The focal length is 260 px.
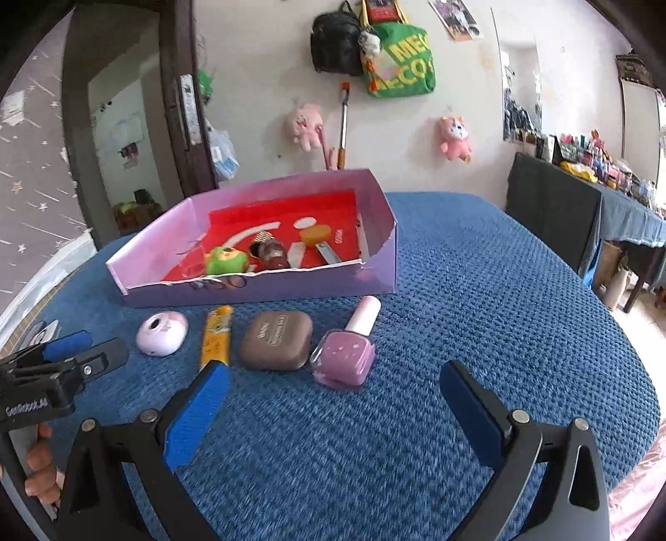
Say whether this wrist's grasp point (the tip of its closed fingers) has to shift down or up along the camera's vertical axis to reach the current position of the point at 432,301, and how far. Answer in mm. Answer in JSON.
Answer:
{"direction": "up", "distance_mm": 26}

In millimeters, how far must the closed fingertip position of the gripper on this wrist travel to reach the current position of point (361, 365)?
23

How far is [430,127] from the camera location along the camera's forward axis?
999mm

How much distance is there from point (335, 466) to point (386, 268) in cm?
14.8

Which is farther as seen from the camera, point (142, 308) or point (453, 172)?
point (453, 172)

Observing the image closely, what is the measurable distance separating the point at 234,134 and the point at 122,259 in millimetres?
1185

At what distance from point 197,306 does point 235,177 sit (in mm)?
1253

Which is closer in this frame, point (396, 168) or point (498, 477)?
point (498, 477)

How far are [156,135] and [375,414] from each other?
1.692m

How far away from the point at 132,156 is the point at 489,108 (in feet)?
15.572

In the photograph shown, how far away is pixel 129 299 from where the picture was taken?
8.87 inches

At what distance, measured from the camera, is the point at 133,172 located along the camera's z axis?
2.971 metres

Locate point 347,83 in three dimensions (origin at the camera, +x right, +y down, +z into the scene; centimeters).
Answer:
(6.4, -95.7, 89.9)

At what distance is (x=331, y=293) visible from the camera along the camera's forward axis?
0.217 m

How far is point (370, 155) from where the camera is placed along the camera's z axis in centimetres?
111.9

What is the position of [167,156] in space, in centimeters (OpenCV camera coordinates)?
(-95.6, -76.3, 109.3)

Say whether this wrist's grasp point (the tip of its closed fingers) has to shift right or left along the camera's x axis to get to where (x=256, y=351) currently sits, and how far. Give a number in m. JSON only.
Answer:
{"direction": "left", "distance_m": 0.053}

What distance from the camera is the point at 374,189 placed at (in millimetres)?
294

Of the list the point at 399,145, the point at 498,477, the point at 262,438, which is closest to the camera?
the point at 498,477

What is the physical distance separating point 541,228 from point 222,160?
1.414m

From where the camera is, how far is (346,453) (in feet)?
0.378

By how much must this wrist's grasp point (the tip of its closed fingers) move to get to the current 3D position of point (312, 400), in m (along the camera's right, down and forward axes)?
(-0.014, 0.032, 0.016)

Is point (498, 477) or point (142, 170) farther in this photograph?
point (142, 170)

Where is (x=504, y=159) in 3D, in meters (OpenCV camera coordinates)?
(0.932, -0.709, 1.034)

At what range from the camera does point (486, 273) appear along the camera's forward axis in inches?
8.95

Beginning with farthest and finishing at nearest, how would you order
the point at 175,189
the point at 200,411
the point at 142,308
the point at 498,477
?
the point at 175,189, the point at 142,308, the point at 200,411, the point at 498,477

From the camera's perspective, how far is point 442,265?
24.6cm
